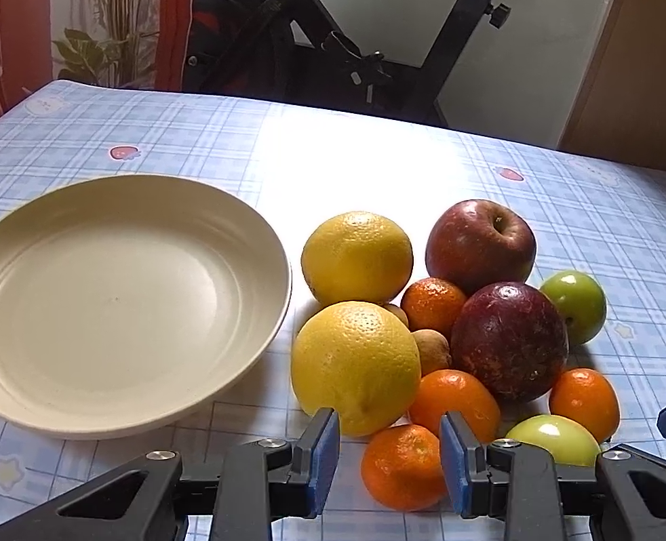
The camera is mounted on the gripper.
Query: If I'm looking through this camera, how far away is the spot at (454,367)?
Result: 23.5 cm
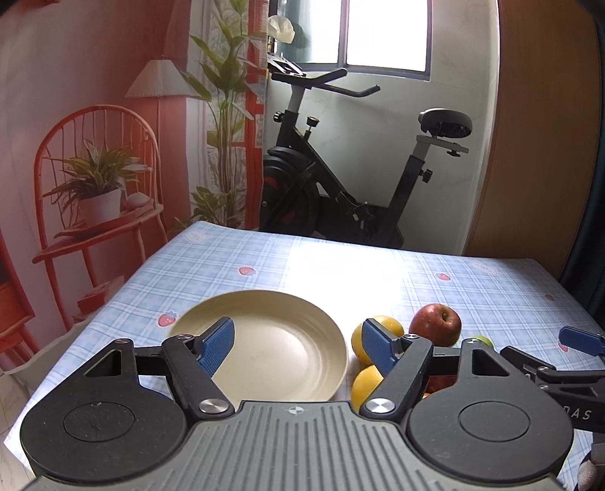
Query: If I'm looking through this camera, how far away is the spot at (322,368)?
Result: 27.9 cm
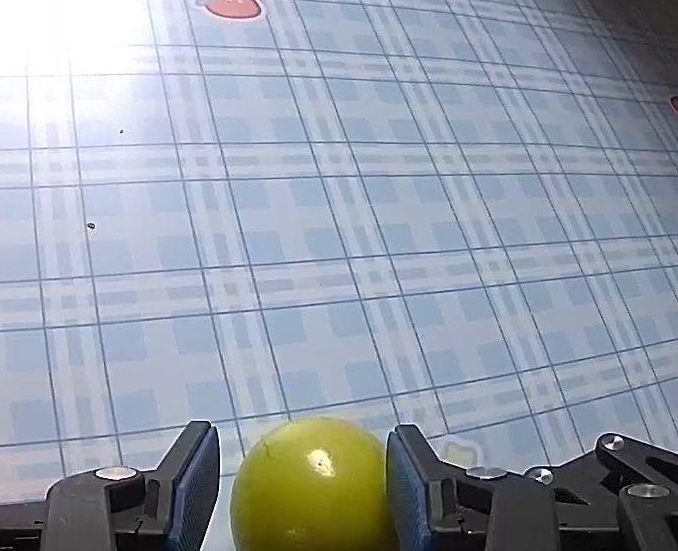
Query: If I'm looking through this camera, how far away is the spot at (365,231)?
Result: 26.1 cm
